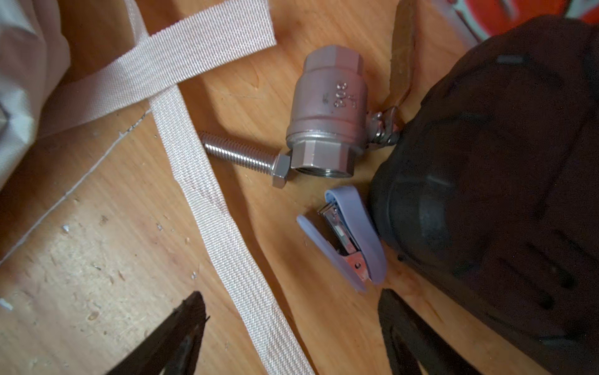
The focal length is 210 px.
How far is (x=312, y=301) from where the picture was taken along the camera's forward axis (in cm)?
14.5

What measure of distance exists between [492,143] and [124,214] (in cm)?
20.4

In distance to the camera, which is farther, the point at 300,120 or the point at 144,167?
the point at 144,167

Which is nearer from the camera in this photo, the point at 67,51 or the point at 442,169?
the point at 442,169

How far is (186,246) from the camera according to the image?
0.457 ft

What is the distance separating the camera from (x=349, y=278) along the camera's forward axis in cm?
12.4

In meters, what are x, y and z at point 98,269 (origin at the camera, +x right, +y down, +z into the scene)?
(-0.124, 0.053, 0.134)

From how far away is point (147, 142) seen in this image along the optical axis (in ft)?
0.462

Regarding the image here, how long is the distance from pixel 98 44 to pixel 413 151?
0.690 ft

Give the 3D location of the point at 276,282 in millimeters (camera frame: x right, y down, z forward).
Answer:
(-11, 65, 143)

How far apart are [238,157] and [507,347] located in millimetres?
235

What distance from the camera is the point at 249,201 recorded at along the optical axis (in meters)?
0.145

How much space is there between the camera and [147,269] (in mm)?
136

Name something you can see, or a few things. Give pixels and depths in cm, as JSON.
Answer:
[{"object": "black hard case", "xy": [502, 162], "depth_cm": 8.9}, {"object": "metal valve", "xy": [327, 113], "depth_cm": 10.8}, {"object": "bolt", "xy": [239, 155], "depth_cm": 13.2}, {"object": "white strap", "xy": [211, 211], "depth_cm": 13.6}]

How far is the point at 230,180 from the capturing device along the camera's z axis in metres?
0.144

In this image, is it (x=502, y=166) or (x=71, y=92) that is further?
(x=71, y=92)

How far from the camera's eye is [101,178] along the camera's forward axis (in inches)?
5.38

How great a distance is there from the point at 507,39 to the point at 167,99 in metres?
0.192
